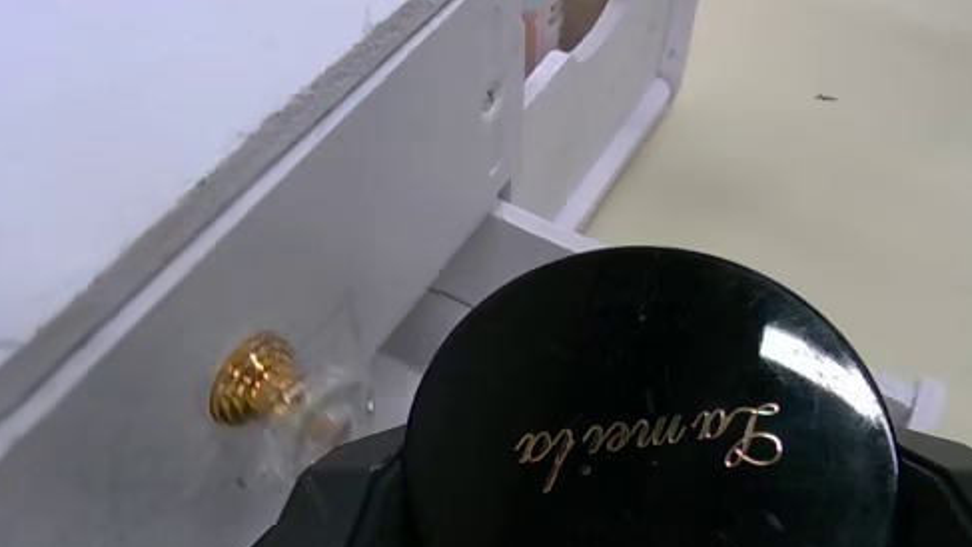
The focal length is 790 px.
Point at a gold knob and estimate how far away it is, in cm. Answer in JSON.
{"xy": [258, 376], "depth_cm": 10.5}
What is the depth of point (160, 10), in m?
0.105
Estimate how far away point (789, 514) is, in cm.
7.3
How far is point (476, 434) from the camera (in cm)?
7.9
